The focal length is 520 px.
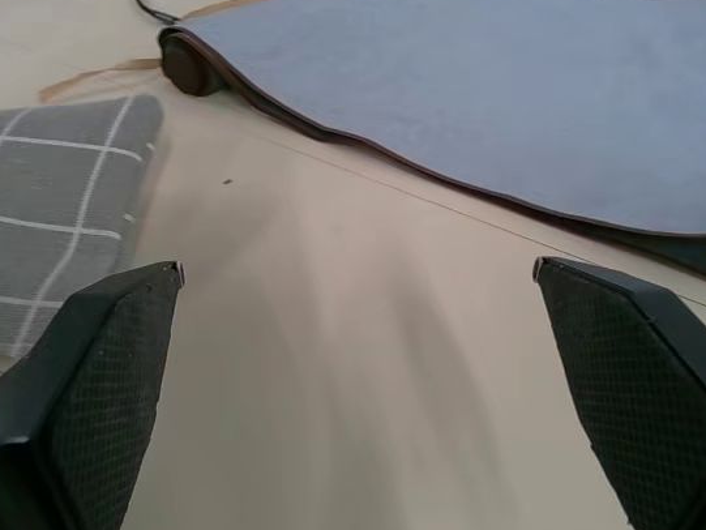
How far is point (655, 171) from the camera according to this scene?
24.3cm

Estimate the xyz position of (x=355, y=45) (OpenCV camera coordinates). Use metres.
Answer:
(0.002, -0.142, 0.327)

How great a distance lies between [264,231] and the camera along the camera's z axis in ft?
0.72

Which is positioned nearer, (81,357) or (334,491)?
(81,357)

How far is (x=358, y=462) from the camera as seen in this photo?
146mm

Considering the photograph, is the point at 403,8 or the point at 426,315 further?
the point at 403,8

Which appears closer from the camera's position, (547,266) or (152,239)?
(547,266)

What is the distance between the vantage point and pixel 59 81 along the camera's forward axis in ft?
1.01

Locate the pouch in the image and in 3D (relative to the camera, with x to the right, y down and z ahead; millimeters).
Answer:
(24,226), at (-114, -13, 173)

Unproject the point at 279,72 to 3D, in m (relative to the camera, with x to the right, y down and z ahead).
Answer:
(-0.041, -0.108, 0.282)

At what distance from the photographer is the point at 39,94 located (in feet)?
0.97

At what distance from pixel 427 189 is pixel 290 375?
11.4 cm

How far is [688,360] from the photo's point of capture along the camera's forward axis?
0.06 meters

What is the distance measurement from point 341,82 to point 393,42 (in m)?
0.07

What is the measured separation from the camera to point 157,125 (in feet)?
0.73

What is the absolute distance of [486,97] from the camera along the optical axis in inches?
11.53

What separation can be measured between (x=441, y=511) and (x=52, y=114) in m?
0.21

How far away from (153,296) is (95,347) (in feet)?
0.08
